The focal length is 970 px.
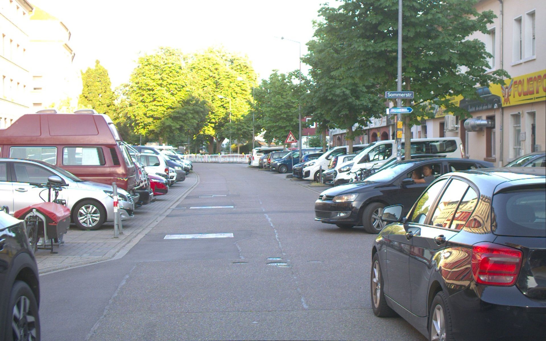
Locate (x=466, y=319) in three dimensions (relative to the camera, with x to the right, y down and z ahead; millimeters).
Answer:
(1169, 909, 5830)

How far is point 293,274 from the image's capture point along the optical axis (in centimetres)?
1218

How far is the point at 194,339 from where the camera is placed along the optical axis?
317 inches

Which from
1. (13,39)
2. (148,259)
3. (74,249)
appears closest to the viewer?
(148,259)

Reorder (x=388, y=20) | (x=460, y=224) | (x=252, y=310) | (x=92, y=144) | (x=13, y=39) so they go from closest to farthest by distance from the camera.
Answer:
(x=460, y=224)
(x=252, y=310)
(x=92, y=144)
(x=388, y=20)
(x=13, y=39)

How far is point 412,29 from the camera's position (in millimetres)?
29910

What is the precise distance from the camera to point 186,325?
28.5 feet

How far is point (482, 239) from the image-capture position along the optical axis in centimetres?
584

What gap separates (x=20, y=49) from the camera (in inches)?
2962

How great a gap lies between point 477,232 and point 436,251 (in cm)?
28

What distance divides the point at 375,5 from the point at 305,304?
21374mm

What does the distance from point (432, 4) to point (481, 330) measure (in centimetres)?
2485

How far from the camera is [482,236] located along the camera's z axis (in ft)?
19.5

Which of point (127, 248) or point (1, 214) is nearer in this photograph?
point (1, 214)

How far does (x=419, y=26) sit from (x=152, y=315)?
22.2 metres

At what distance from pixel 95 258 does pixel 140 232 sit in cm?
464

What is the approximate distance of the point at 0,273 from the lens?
5916mm

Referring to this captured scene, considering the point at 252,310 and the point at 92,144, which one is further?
the point at 92,144

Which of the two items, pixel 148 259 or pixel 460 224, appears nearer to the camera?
pixel 460 224

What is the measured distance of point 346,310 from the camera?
31.3ft

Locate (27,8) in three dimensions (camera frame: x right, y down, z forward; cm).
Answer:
(-1965, -1268, 7849)

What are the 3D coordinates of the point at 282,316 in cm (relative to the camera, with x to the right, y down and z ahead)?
(11, 141, 923)

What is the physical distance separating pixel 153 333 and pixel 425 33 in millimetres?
23574
